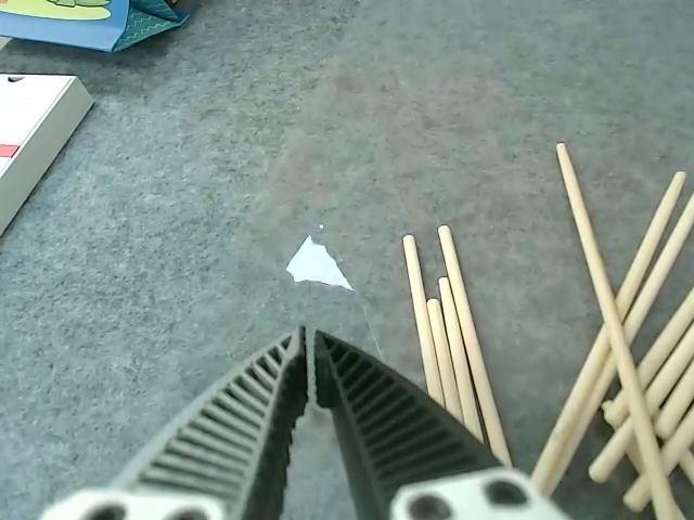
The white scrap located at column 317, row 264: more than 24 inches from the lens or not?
no
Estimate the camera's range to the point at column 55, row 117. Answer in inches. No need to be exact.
13
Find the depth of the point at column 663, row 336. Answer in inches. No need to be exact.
7
